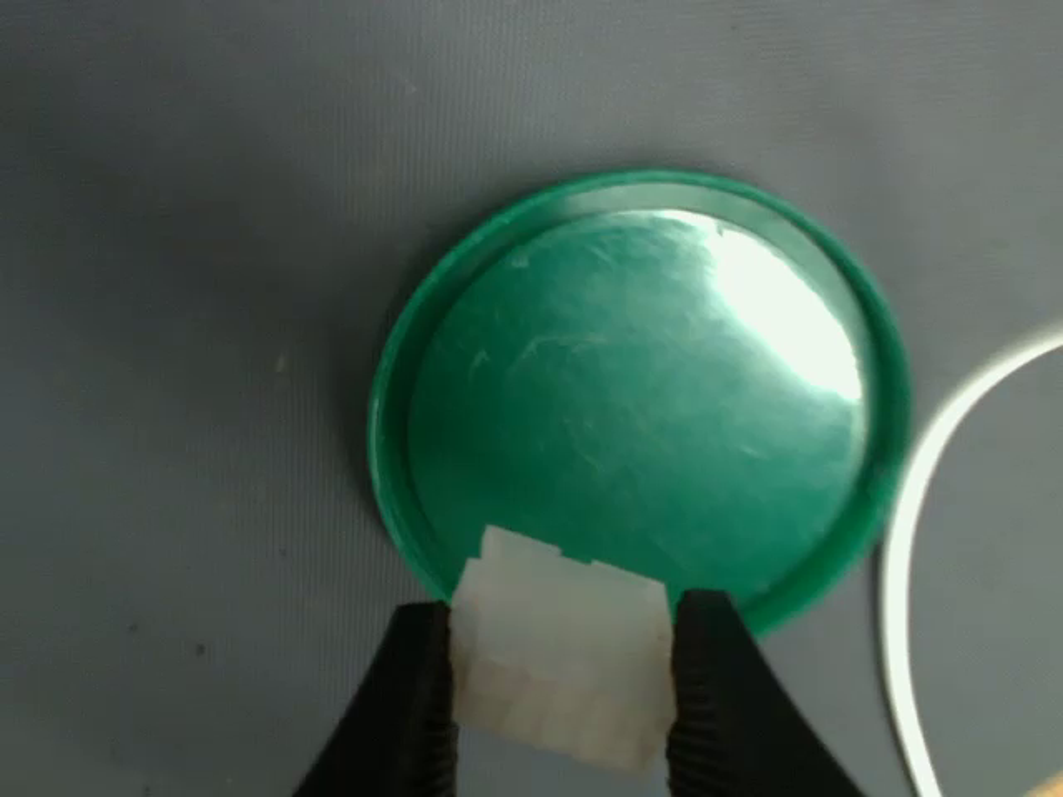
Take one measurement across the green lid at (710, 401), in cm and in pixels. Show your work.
Physical size ≈ 8.8 cm
Edges: (377, 366), (909, 422)
Size in pixels = √((909 - 377)² + (422 - 366)²) = 535 px
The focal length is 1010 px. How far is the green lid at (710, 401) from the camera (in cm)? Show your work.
Distance from the camera = focal length · physical size / size in pixels = 1010 · 8.8 / 535 = 16.6 cm
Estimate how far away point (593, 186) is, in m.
0.154
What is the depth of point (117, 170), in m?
0.154
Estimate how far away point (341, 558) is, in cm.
17.9
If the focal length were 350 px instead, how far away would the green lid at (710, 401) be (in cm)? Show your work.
Distance from the camera = focal length · physical size / size in pixels = 350 · 8.8 / 535 = 5.8 cm
